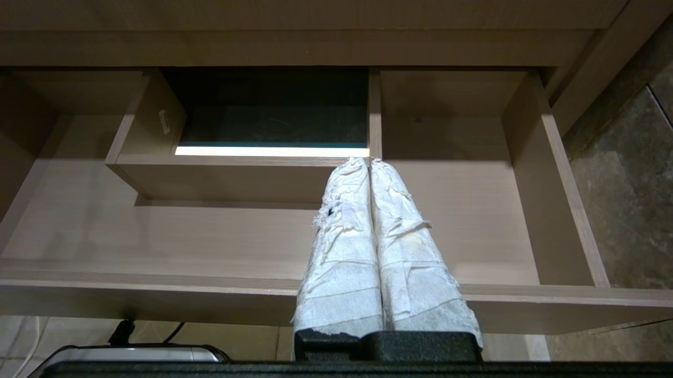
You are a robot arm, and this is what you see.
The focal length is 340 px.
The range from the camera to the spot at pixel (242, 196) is 55.6 centimetres.
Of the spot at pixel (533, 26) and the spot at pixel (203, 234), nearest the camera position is the spot at pixel (533, 26).
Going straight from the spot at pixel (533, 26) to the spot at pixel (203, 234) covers 55.3 centimetres.
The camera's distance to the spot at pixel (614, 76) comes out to 48.9 centimetres.
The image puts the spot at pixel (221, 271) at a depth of 52.2 centimetres.
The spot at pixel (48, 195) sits 59.3 centimetres from the camera.
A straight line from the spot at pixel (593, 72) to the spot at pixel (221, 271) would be 61.6 centimetres long.
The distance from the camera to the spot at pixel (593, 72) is 48.4 centimetres.
